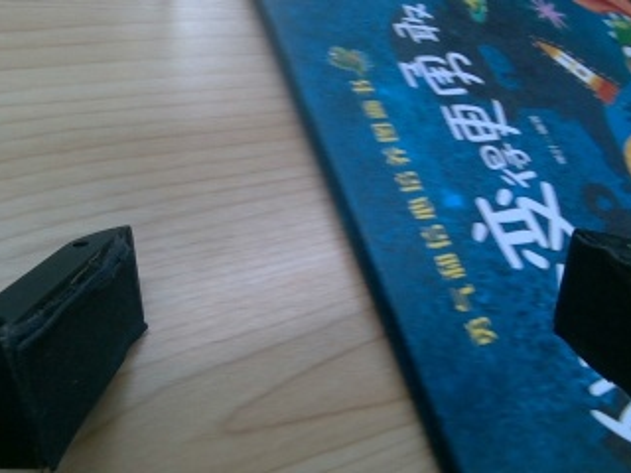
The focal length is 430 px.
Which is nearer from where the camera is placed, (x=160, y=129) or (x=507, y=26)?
(x=160, y=129)

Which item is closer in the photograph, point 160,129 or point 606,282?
point 606,282

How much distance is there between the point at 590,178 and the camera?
0.522ft

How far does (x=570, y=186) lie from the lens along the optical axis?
0.505 feet

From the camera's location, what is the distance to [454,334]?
4.47 inches

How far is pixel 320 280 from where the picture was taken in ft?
0.383

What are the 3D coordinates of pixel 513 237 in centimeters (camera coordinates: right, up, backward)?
(6.1, 0.0, -13.4)

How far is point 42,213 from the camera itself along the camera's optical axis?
101 millimetres

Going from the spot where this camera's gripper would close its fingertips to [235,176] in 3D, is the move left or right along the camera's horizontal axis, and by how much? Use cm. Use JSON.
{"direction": "left", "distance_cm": 3.0}

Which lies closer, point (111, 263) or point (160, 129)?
point (111, 263)

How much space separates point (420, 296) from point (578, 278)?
40 mm

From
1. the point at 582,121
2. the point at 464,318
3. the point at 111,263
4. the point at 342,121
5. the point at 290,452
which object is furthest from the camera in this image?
the point at 582,121

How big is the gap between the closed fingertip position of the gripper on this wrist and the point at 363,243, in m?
0.011

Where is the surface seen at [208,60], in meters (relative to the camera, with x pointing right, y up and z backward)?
(-0.036, 0.059, -0.141)

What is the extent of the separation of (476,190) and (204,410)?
104 mm

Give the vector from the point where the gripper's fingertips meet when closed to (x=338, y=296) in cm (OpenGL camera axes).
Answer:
(-0.1, -1.4, -0.5)

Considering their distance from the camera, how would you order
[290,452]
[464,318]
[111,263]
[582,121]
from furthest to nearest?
[582,121]
[464,318]
[290,452]
[111,263]

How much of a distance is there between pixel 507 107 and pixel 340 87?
0.068 m

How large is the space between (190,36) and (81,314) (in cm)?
11.2

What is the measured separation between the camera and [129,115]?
121mm

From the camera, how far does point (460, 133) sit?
0.150 meters

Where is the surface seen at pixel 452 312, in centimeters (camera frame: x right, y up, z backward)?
(3.7, -2.0, -11.6)

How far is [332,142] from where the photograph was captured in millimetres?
132

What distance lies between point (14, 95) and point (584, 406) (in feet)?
0.568

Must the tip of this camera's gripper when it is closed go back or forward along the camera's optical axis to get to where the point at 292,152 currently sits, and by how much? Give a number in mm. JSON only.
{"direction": "forward", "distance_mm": 22}

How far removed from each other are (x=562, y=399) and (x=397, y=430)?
0.046 meters

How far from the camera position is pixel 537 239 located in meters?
0.137
